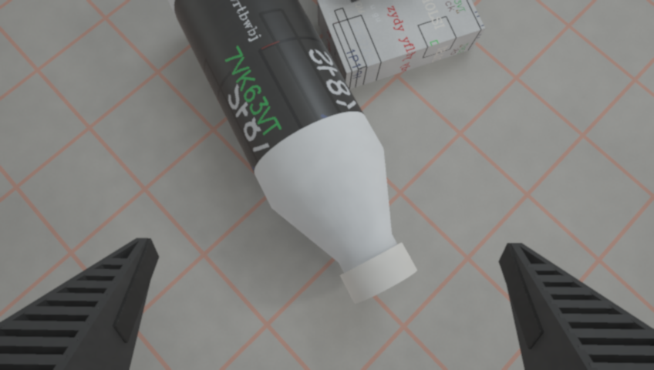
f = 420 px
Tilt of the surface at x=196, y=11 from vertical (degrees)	48
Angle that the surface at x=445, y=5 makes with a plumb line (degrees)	90
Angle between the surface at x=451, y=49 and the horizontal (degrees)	90
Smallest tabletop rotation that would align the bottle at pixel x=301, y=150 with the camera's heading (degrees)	30
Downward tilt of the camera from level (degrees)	77
